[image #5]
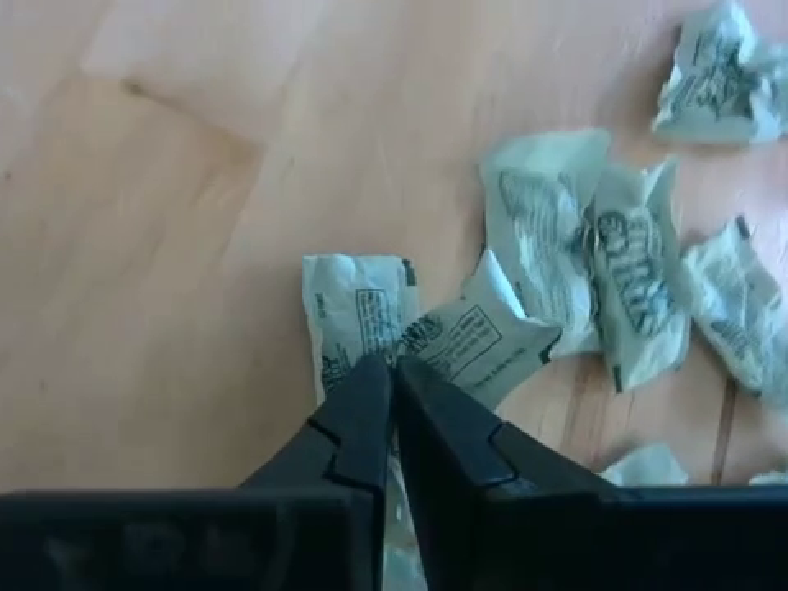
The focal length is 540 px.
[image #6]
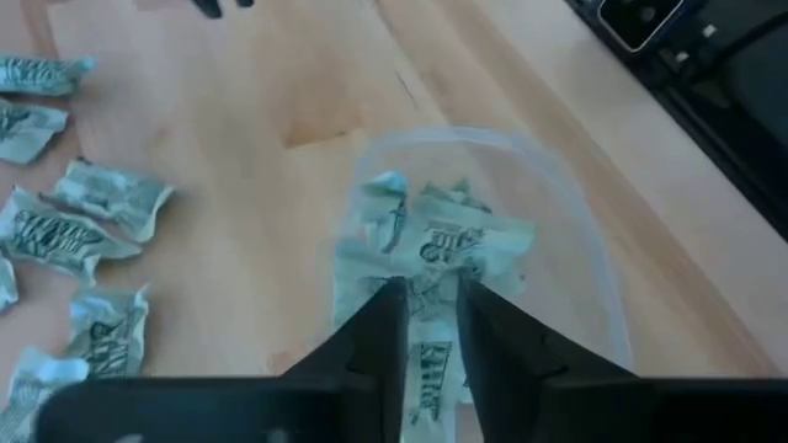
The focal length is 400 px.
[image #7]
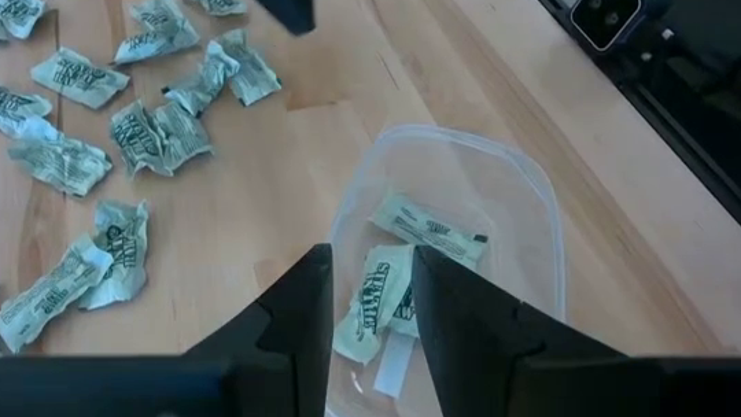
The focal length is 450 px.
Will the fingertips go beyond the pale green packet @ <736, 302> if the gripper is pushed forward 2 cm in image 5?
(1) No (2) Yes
1
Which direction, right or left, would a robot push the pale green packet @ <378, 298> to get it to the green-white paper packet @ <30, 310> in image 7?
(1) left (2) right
1
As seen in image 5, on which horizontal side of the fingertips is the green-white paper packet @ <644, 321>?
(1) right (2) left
1
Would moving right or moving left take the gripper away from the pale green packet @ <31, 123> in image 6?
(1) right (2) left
1
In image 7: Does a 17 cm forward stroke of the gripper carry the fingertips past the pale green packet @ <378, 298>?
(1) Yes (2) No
1
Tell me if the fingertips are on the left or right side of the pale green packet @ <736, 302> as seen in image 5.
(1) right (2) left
2
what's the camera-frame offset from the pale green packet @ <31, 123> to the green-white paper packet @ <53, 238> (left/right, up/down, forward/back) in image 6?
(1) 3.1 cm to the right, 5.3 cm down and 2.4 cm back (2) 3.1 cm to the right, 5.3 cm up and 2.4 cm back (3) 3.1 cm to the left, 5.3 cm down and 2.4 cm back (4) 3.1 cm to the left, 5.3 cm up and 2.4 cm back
1
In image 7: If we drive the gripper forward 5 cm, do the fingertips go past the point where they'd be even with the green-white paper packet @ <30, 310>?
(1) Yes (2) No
2
